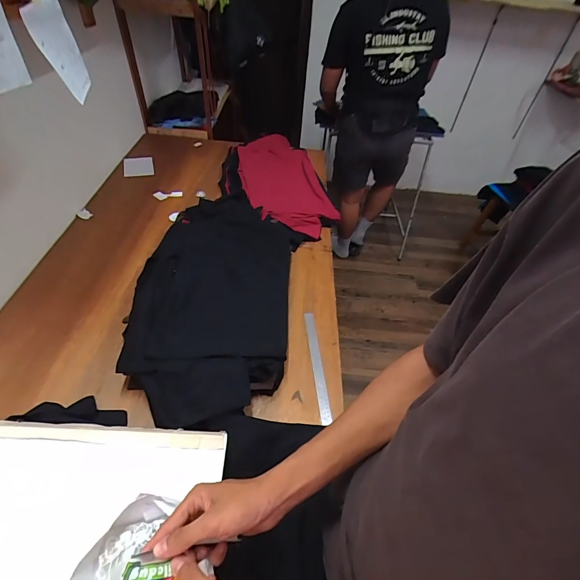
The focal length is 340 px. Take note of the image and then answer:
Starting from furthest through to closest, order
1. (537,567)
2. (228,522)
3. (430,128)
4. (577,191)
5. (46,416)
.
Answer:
(430,128) > (46,416) > (228,522) > (577,191) > (537,567)

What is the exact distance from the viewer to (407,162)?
2062mm

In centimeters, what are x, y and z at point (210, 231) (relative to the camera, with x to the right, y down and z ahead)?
(-23.3, -17.1, 99.0)

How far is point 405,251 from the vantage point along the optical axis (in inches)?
96.16

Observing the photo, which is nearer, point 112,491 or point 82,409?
point 112,491

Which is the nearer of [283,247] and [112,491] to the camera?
[112,491]

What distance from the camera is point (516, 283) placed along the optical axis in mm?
269

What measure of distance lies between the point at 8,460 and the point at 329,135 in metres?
1.969

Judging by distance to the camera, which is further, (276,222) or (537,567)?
(276,222)

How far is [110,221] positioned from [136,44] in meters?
0.782

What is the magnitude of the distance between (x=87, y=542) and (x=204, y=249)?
0.677 meters

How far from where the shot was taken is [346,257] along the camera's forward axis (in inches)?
92.21

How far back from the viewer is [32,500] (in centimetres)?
48.3

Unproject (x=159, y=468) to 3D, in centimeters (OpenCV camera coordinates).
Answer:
(-20.4, 27.8, 52.6)

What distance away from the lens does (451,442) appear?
0.867 feet

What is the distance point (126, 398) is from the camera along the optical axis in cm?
75.7

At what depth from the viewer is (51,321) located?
2.759ft

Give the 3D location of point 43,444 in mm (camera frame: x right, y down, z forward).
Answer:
(-379, 238, 519)

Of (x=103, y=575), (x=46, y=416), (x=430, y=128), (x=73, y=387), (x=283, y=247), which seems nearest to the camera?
(x=103, y=575)

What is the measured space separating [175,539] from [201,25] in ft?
5.012

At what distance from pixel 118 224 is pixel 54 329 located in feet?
1.328

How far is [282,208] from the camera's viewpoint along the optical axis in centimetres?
115.3

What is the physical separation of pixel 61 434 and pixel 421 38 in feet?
6.244
